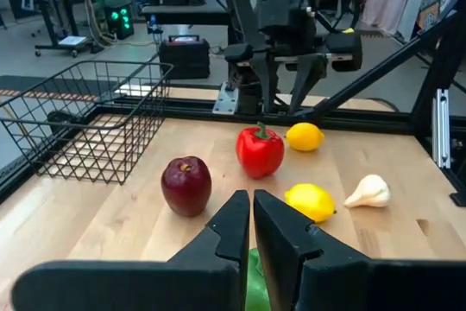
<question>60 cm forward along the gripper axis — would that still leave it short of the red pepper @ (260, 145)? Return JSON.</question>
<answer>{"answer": false}</answer>
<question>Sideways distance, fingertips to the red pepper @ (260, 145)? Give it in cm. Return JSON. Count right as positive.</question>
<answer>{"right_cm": 4.7}</answer>
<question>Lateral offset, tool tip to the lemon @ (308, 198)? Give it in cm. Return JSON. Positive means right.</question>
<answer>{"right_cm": 10.6}</answer>
